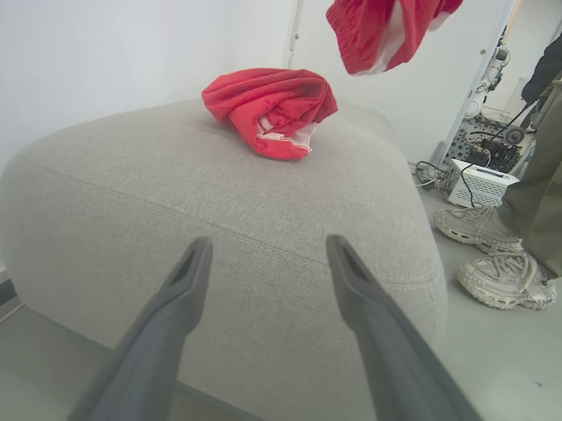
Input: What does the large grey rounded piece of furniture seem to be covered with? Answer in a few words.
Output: Grey woven fabric
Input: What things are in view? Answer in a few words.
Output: Red cloths, grey cushioned seat, gripper fingers, person's legs and shoes, white box, electronics, cables
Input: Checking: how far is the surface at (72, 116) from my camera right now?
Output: about 548 millimetres
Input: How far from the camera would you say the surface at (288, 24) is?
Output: about 1526 millimetres
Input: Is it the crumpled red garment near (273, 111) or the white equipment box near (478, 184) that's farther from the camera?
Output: the white equipment box
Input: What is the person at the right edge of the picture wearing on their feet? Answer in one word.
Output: Shoes
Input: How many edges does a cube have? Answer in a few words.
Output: Twelve edges
